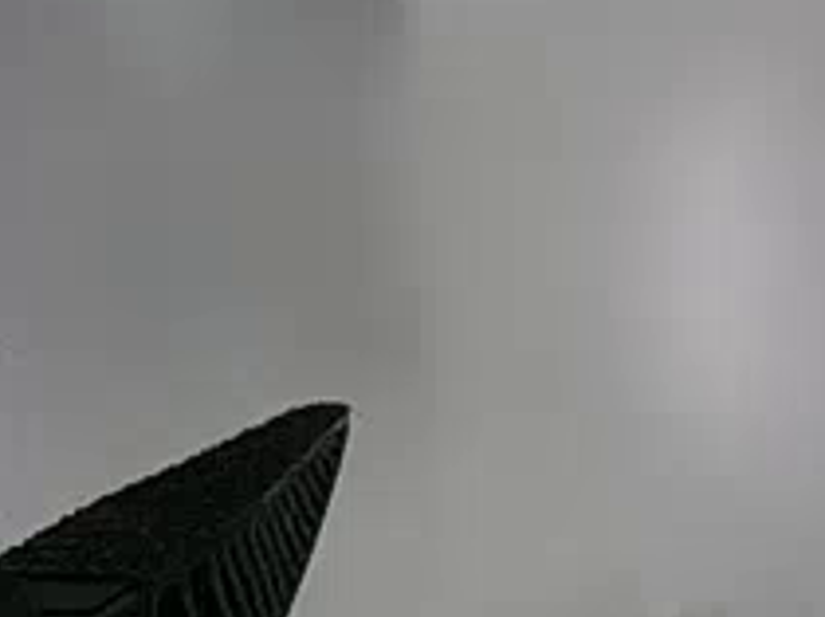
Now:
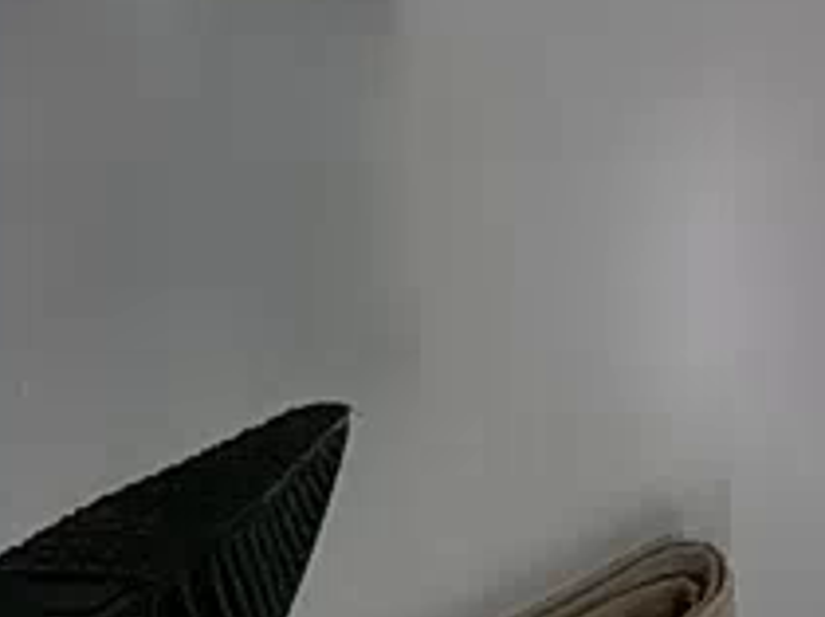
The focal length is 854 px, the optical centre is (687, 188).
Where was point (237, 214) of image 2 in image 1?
[158, 115]
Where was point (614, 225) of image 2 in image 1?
[576, 138]
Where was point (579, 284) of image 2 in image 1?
[542, 202]
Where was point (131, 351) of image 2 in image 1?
[53, 264]
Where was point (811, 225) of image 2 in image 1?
[791, 144]
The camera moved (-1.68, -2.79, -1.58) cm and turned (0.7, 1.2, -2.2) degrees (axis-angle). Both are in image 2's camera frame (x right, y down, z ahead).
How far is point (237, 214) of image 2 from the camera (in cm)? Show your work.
Same point in image 1: (158, 115)
Lens distortion: small
Corrected for the turn = (158, 115) rotated by (-0.7, -1.2, 2.2) degrees = (137, 104)
Parallax in y = 104 − 214 = -110 px
Pixels from centre = 104 − 188 = -84 px
Depth = (focal length × move down − pixels from centre × move ahead) ÷ parallax = (854 × (-2.79) − (-84) × (-1.58)) ÷ (-110) = (-2382.66 − 132.72) ÷ (-110) = -2515.38 ÷ (-110) = 22.9 cm
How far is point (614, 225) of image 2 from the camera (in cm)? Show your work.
Same point in image 1: (576, 138)
Lens distortion: small
Corrected for the turn = (576, 138) rotated by (-0.7, -1.2, 2.2) degrees = (560, 144)
Parallax in y = 144 − 225 = -81 px
Pixels from centre = 144 − 188 = -44 px
Depth = (focal length × move down − pixels from centre × move ahead) ÷ parallax = (854 × (-2.79) − (-44) × (-1.58)) ÷ (-81) = (-2382.66 − 69.52) ÷ (-81) = -2452.18 ÷ (-81) = 30.3 cm
